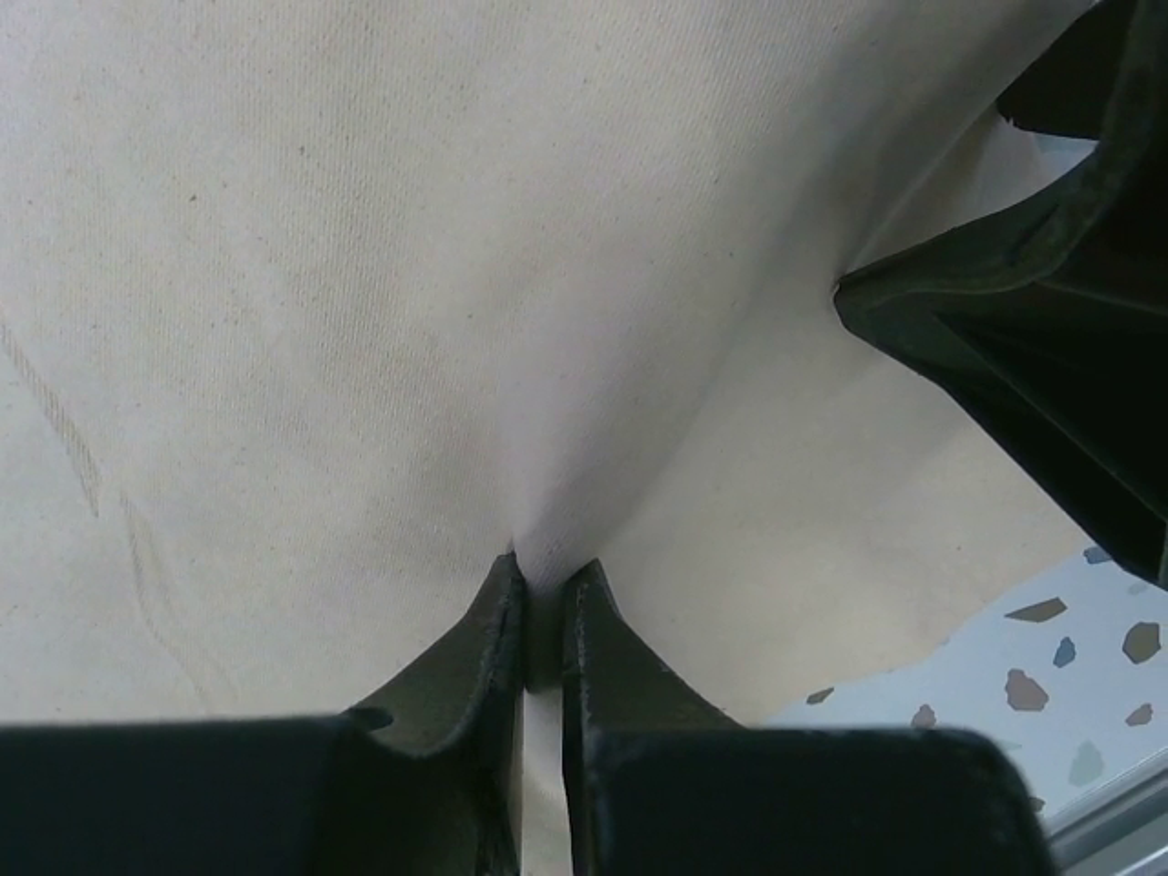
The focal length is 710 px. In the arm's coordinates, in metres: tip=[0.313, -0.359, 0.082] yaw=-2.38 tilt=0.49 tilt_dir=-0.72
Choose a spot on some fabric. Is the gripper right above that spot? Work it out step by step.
Fabric: at (387, 292)
Going straight down, the gripper lands at: (563, 519)
Error right in the image ≈ -0.037 m
Error up in the image ≈ 0.051 m
Image right, in the arm's axes = (cos(yaw), sin(yaw)) = (cos(-2.38), sin(-2.38)) = (-0.724, -0.690)
Image up, in the arm's axes = (-sin(yaw), cos(yaw)) = (0.690, -0.724)
Move = error right × image right + error up × image up = -0.037 × (-0.724, -0.690) + 0.051 × (0.690, -0.724) = (0.062, -0.011) m
New position = tip + move = (0.313, -0.359) + (0.062, -0.011) = (0.375, -0.370) m
Length of the move = √(0.062² + (-0.011)²) = 0.063 m
Lined up (within 0.02 m)? 0.063 ≥ 0.02, so no
